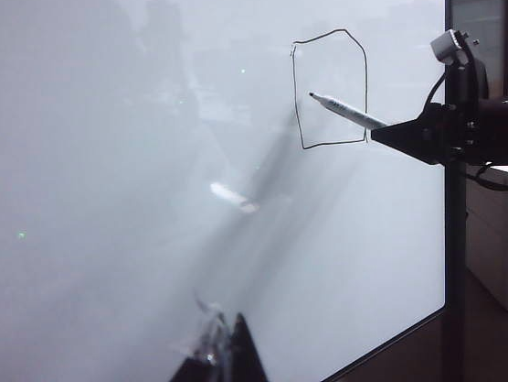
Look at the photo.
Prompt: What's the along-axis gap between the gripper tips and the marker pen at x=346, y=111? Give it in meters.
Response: around 0.395 m

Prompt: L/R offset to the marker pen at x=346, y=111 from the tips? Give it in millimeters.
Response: right by 98 mm

